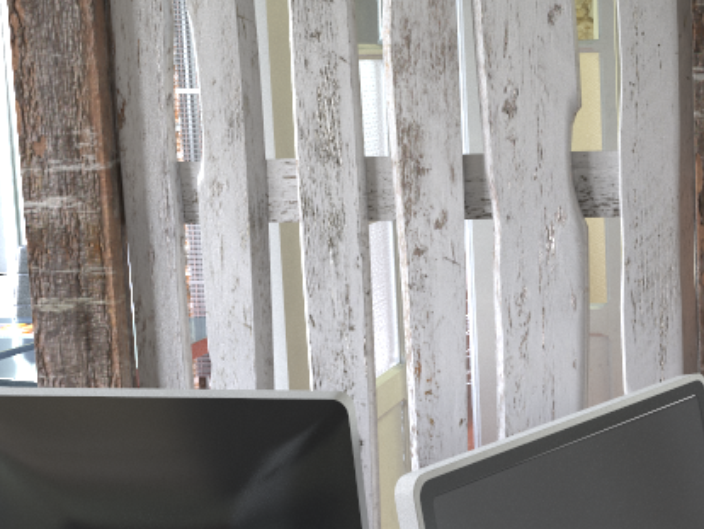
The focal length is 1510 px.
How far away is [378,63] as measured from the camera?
4073 millimetres

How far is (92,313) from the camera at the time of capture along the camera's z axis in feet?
9.64

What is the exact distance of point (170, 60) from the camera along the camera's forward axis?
2.87m

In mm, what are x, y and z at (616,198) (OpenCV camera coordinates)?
(470, -118, 2645)

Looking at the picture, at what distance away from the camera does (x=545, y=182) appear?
266 centimetres

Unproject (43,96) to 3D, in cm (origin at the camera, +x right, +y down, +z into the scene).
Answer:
(-58, -32, 291)

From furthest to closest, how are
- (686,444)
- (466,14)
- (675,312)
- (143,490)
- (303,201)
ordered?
(466,14)
(303,201)
(675,312)
(143,490)
(686,444)

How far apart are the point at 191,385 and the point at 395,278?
1333 millimetres

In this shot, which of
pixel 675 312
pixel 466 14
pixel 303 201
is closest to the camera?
pixel 675 312

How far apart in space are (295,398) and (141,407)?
0.58ft

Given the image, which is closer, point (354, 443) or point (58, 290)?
point (354, 443)

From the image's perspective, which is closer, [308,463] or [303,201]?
[308,463]

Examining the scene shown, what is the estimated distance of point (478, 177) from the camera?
272 cm

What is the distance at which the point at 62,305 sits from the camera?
2958 mm

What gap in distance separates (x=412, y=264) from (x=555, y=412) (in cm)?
38

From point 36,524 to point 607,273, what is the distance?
3.49 m

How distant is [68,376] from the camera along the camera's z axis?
2975 millimetres

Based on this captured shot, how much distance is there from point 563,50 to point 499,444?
4.58 feet

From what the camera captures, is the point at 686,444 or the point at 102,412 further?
the point at 102,412

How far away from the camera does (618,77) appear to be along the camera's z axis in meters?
4.92

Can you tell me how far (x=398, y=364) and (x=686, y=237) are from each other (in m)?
1.71

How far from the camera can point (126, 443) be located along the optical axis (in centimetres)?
168

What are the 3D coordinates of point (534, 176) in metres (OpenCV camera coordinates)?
(0.33, -0.16, 2.67)
